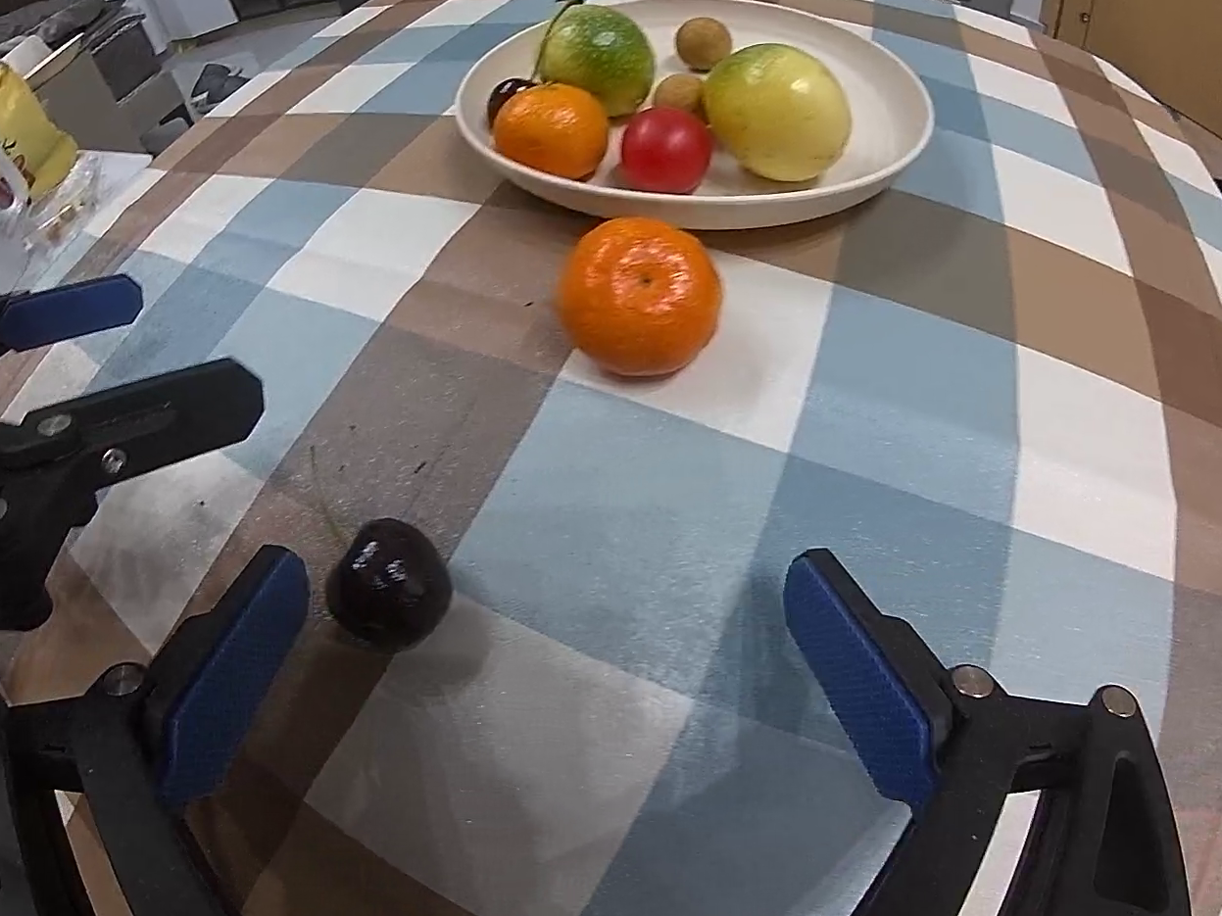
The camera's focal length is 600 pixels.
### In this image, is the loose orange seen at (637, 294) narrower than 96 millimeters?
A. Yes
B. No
A

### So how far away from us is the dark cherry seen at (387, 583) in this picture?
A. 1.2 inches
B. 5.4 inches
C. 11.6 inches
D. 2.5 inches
B

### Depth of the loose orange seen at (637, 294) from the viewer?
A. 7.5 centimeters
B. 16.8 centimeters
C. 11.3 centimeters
B

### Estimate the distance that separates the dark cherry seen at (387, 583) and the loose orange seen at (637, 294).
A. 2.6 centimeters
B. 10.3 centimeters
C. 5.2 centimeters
B

